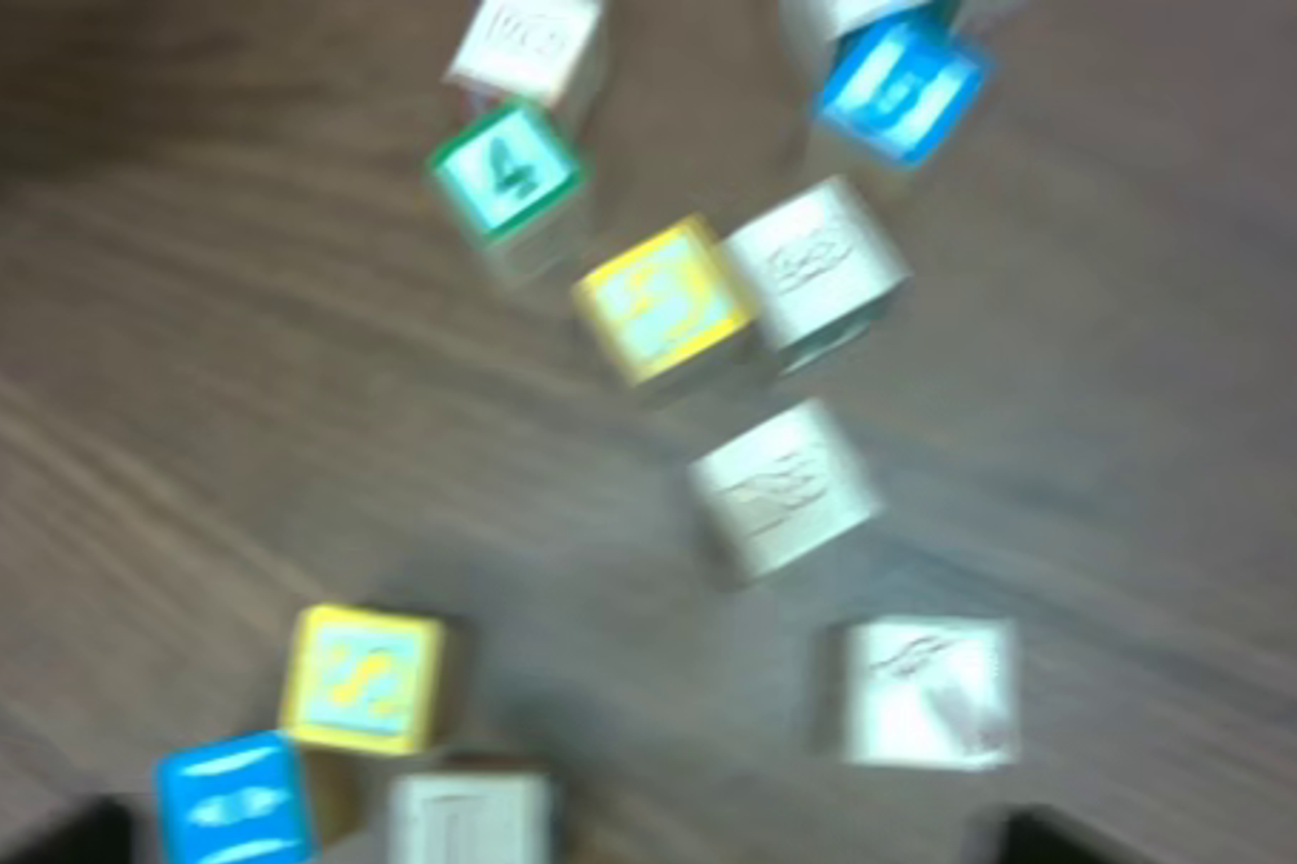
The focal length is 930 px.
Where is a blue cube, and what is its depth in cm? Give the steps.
Location: (232, 782)
Edge pixels: (164, 827), (303, 797)
Size in the image = sqrt((303 - 164)^2 + (827 - 797)^2) = 142 px
Real size: about 3.2 cm
Distance from the camera = focal length * real size / size in the image = 930 * 3.2 / 142 = 21.0 cm
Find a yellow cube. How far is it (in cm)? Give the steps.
Location: (363, 654)
Edge pixels: (291, 670), (435, 691)
Size in the image = sqrt((435 - 291)^2 + (691 - 670)^2) = 146 px
Real size: about 3.3 cm
Distance from the camera = focal length * real size / size in the image = 930 * 3.3 / 146 = 21.0 cm
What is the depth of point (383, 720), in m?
0.206
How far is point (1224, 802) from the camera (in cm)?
21.8
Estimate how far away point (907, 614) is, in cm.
23.1
